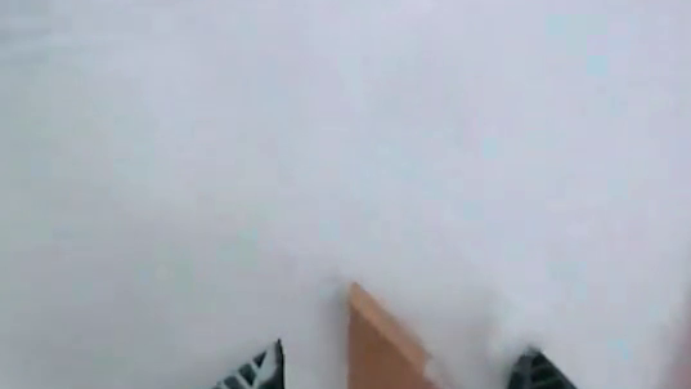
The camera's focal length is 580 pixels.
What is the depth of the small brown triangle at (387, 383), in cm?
12.5
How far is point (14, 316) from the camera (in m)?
0.148
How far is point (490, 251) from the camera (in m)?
0.116
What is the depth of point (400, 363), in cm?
12.4
